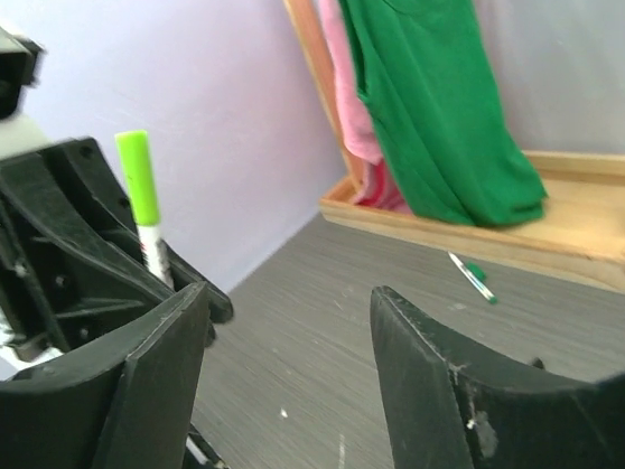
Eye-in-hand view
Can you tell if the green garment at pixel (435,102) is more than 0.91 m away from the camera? No.
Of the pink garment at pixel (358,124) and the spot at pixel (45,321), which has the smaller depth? The spot at pixel (45,321).
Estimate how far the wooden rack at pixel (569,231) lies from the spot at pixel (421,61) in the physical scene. Around 0.345 m.
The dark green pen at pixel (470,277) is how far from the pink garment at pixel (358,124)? Around 0.288 m.
